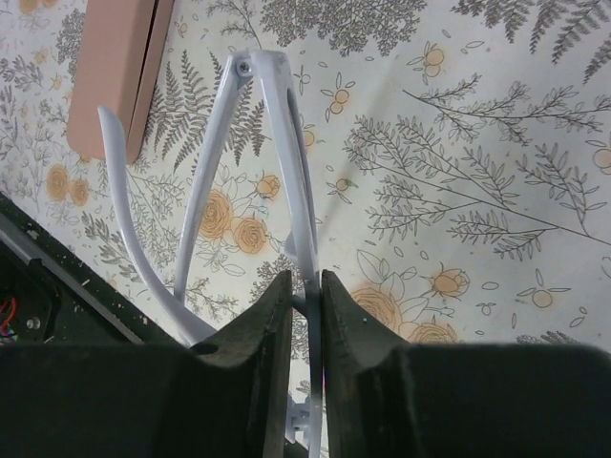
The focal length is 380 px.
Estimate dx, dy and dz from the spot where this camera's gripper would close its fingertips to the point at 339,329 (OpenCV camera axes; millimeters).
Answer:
(9, 3, -63)

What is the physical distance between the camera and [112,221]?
353 mm

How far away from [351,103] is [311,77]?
37 mm

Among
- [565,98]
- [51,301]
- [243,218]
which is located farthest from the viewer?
[51,301]

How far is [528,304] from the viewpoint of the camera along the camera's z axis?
201mm

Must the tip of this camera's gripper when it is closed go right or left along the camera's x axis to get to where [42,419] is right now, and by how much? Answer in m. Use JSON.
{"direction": "left", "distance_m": 0.019}

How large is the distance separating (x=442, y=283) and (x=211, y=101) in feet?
0.725

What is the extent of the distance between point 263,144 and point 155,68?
132 millimetres

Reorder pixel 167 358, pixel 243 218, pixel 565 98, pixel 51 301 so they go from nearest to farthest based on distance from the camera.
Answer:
pixel 167 358 < pixel 565 98 < pixel 243 218 < pixel 51 301

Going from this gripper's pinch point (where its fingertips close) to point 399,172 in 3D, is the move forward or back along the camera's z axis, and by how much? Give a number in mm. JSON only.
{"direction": "forward", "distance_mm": 82}

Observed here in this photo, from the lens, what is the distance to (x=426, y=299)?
225 mm

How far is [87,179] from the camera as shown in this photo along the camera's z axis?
0.370m

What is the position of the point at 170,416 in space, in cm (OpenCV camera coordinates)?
(-1.1, 1.5, 3.0)

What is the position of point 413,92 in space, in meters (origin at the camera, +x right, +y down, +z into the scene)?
(0.064, -0.086, 0.226)

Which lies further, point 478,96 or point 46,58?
point 46,58

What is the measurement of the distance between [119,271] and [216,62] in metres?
0.207

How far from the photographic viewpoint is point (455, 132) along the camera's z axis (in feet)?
0.709

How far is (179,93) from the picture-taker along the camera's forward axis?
1.028 feet

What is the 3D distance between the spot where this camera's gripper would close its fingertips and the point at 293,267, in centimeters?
11.7

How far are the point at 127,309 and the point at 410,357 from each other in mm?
367

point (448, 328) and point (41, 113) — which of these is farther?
point (41, 113)

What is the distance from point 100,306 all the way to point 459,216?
1.112 feet

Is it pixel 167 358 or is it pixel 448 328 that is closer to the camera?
pixel 167 358

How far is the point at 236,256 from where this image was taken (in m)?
0.288

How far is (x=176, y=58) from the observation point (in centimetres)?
31.5

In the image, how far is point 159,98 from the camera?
32.3 cm

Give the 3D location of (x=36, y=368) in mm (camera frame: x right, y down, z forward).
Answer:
(-24, 12, 32)
